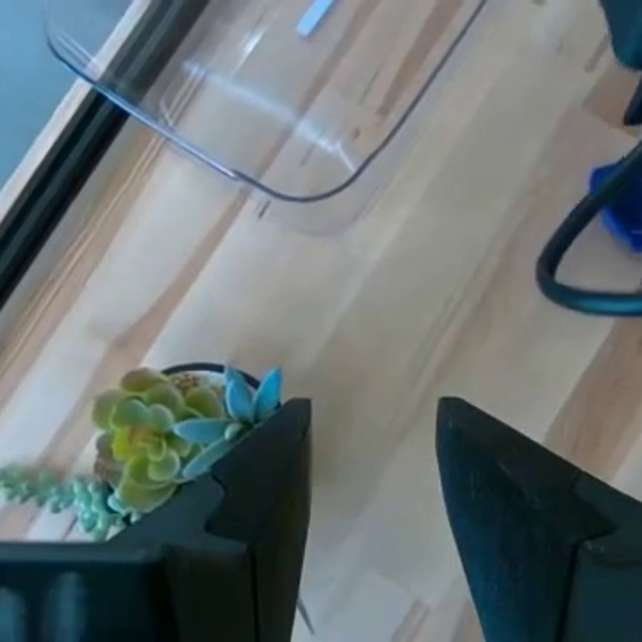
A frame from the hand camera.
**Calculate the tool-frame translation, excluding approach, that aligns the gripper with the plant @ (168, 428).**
left 8.4 cm, down 8.0 cm

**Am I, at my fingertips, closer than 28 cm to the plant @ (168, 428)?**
yes

